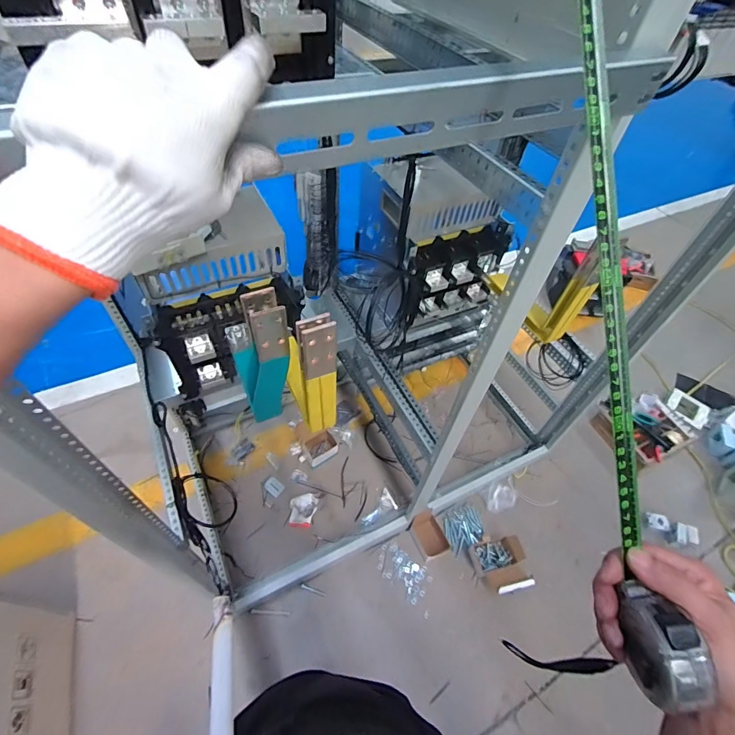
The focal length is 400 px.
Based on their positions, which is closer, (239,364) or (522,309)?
(522,309)

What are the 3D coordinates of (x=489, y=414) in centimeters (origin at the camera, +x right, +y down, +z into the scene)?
(60.9, 23.7, 201.0)

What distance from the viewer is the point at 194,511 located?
1.444 m

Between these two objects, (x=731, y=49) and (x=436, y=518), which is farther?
(x=436, y=518)

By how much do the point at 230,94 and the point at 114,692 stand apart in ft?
5.607

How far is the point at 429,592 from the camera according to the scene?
1464mm

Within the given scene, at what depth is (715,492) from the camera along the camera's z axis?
1.944 meters

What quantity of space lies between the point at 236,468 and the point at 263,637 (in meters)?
0.615

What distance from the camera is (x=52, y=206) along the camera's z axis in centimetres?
18.9

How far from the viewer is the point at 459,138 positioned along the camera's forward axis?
1.102 ft

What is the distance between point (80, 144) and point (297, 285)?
2.738ft

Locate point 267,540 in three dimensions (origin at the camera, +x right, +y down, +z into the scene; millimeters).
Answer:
(-379, 656, 1523)

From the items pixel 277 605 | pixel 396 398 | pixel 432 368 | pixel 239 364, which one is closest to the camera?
pixel 239 364

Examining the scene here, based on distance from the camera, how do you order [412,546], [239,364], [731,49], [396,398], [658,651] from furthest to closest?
[412,546], [396,398], [239,364], [731,49], [658,651]

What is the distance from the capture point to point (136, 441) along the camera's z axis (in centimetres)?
178.2

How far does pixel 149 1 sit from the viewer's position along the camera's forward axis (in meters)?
0.519

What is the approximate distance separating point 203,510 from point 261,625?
1.433 feet

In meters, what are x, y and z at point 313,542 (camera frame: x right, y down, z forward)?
(-0.205, 0.666, 1.525)

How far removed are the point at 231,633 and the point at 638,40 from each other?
5.505 ft

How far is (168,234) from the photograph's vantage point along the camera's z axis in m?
0.225

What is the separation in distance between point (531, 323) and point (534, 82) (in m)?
0.882

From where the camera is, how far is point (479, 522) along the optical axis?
5.288 feet

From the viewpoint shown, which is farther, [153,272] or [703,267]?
[703,267]
